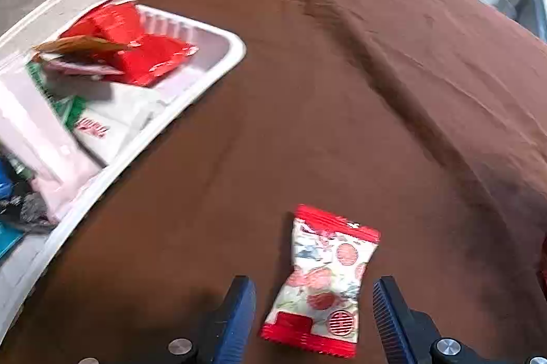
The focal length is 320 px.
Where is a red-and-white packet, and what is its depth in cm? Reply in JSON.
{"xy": [321, 282], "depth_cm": 16.8}
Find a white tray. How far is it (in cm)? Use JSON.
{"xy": [198, 92], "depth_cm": 19.9}
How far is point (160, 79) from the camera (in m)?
0.223
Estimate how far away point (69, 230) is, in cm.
14.7
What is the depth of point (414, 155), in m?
0.221
